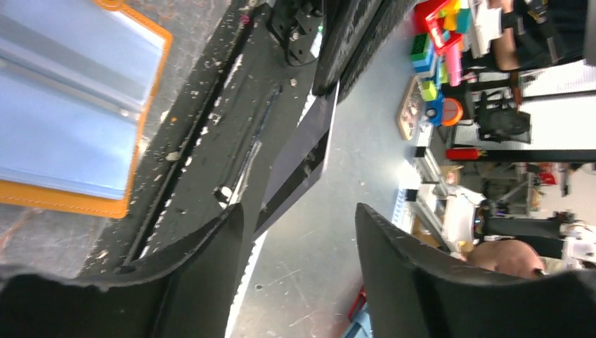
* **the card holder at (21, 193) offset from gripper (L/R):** Left: 16.2 cm.
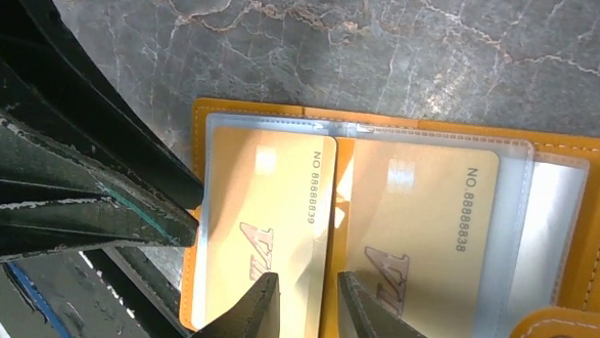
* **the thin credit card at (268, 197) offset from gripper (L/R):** Left: 1.5 cm.
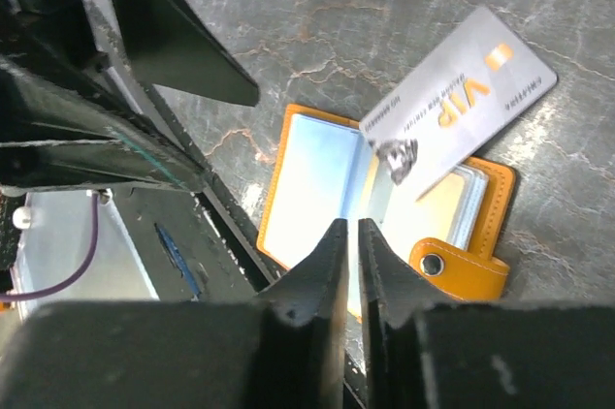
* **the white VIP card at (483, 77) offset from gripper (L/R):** Right: 5.9 cm.
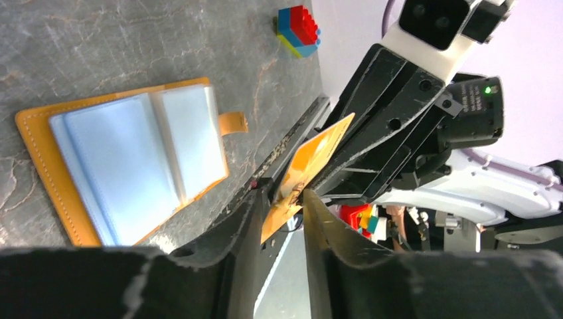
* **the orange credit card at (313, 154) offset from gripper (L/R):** Right: 1.6 cm.
